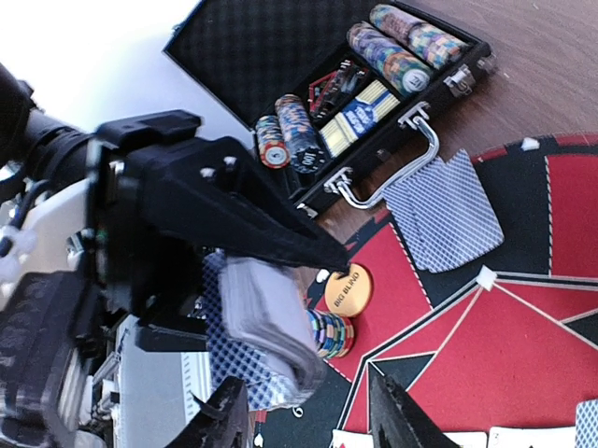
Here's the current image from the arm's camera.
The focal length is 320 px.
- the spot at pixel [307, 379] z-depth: 3.7 inches
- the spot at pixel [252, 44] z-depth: 16.6 inches
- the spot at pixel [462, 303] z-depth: 7.7 inches
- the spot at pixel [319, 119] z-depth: 14.9 inches
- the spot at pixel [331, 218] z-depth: 12.9 inches
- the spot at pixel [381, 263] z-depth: 10.1 inches
